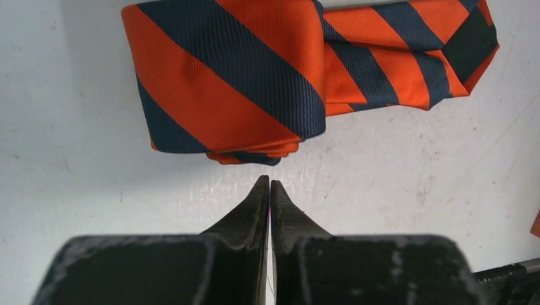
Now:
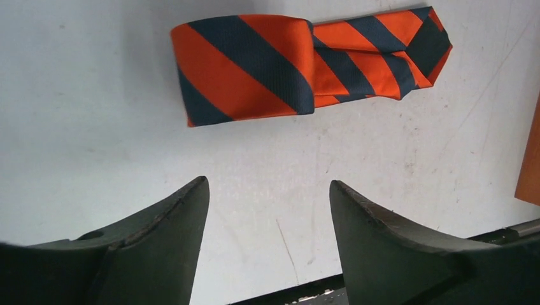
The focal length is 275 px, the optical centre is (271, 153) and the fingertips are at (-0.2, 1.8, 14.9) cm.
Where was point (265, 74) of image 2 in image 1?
[253, 84]
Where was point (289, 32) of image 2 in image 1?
[288, 18]
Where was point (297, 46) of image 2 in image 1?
[301, 39]
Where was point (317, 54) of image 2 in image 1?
[330, 50]
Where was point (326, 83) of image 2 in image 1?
[339, 88]
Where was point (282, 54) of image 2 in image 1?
[278, 54]
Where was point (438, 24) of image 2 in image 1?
[487, 17]
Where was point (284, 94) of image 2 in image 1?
[282, 112]
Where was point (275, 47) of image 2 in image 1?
[268, 44]
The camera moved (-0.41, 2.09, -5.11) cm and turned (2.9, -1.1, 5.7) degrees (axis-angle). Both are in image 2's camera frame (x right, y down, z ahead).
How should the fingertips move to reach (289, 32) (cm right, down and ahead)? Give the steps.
Same point in image 1: (288, 18)
Lens distortion: small
Corrected for the turn = (288, 18) rotated by (-2.9, 1.1, -5.7) degrees = (280, 33)
Shift in x = 280 - 289 = -9 px, too small to triangulate
Estimated depth ≈ 14.1 cm
Right of the camera = (x - centre x) · depth / focal length = (289 - 271) · 14.1 / 275 = 0.9 cm
Down from the camera = (y - centre y) · depth / focal length = (32 - 153) · 14.1 / 275 = -6.2 cm
Offset = (right, down, depth) - fingertips = (0.9, -6.2, 14.1) - (-0.2, 1.8, 14.9) = (1.1, -8.0, -0.8) cm
Is that point where the fingertips would close? no
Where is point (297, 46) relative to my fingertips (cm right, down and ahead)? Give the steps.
Same point in image 1: (301, 39)
Lens distortion: small
Corrected for the turn = (301, 39) rotated by (-2.9, 1.1, -5.7) degrees = (295, 52)
Shift in y = 52 - 46 = 6 px, too small to triangulate
Estimated depth ≈ 14.5 cm
Right of the camera = (x - centre x) · depth / focal length = (297 - 271) · 14.5 / 275 = 1.4 cm
Down from the camera = (y - centre y) · depth / focal length = (46 - 153) · 14.5 / 275 = -5.6 cm
Offset = (right, down, depth) - fingertips = (1.4, -5.6, 14.5) - (-0.2, 1.8, 14.9) = (1.6, -7.4, -0.4) cm
Is that point where the fingertips would close? no
